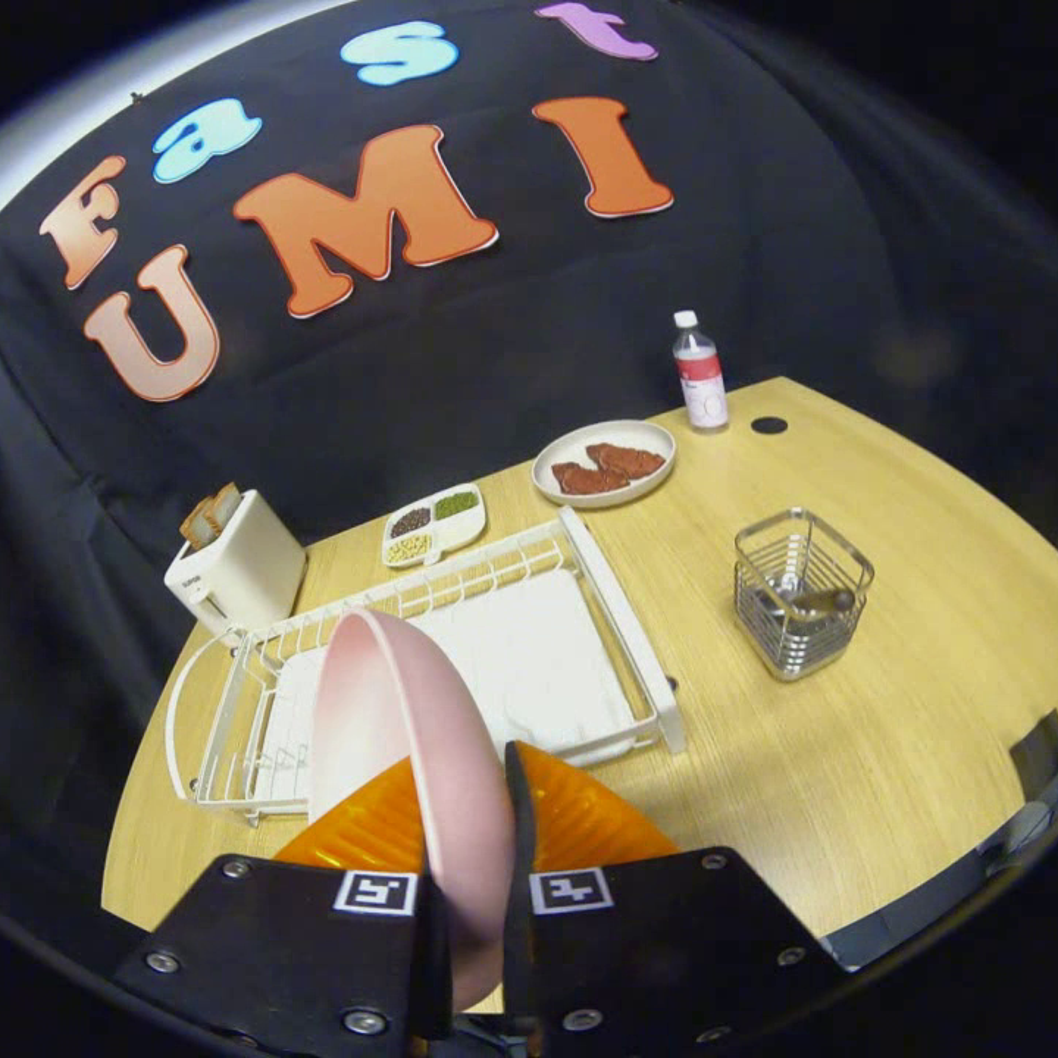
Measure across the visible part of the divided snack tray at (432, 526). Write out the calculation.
True size ≈ 16.2 cm
Opposite edges: (381, 550), (486, 506)
Apparent size = sqrt((486 - 381)^2 + (550 - 506)^2) = 114 px
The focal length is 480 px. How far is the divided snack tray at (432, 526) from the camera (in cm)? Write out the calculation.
Depth = focal length * true size / apparent size = 480 * 16.2 / 114 = 68.2 cm
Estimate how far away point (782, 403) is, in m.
0.632
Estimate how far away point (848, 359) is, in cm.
63.2
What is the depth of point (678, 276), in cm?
58.9
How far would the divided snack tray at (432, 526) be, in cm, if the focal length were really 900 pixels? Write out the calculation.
Depth = focal length * true size / apparent size = 900 * 16.2 / 114 = 127.9 cm
